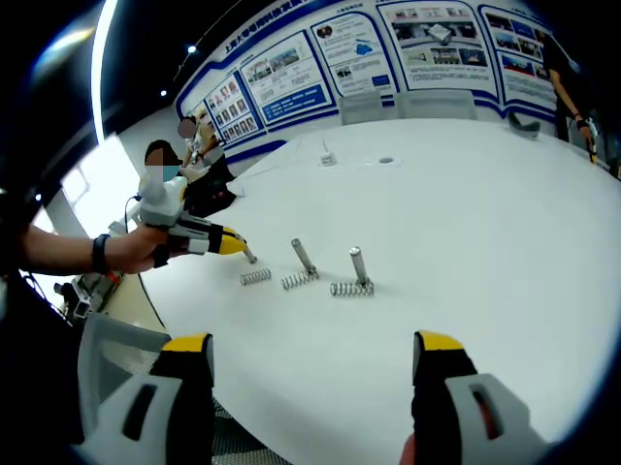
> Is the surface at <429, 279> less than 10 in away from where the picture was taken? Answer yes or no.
yes
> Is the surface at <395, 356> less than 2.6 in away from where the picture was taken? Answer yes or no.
no
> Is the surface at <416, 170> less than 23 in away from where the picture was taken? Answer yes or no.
yes
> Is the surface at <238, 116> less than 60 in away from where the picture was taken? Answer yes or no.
no
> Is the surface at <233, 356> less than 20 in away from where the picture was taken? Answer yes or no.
yes
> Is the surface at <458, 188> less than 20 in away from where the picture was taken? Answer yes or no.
yes
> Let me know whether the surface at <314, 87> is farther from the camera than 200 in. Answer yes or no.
no
